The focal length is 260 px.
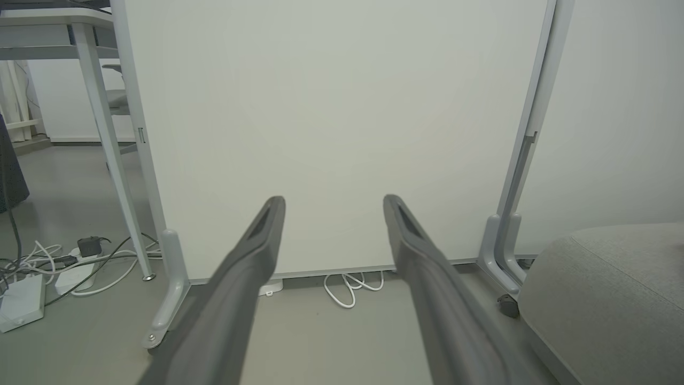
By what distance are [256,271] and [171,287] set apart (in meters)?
0.807

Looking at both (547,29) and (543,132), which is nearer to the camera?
(547,29)

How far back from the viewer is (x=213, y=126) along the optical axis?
612 mm

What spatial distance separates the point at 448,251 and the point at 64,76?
12.543ft

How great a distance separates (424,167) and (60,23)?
1021 millimetres

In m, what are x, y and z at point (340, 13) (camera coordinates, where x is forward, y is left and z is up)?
(0.566, 0.003, 0.373)

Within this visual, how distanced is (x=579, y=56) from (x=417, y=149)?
501mm

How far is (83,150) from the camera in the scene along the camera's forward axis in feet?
7.901

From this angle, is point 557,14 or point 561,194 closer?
point 557,14

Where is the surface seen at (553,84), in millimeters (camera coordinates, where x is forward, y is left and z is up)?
(689, -575, 269)

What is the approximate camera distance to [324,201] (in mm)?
720

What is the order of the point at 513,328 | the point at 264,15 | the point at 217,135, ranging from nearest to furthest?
1. the point at 264,15
2. the point at 217,135
3. the point at 513,328

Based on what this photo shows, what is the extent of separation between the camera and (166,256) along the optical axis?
27.58 inches

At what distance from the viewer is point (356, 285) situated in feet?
2.788

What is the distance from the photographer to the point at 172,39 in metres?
0.538

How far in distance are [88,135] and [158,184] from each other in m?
3.171

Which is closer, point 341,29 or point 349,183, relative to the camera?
point 341,29

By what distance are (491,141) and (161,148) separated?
85.8 centimetres

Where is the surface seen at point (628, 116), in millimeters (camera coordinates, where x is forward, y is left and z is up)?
(752, -875, 205)

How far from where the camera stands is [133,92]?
0.560m

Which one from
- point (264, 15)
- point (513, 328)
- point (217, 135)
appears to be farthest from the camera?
point (513, 328)

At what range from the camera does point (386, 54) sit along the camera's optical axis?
0.609 meters

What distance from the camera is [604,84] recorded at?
2.315ft
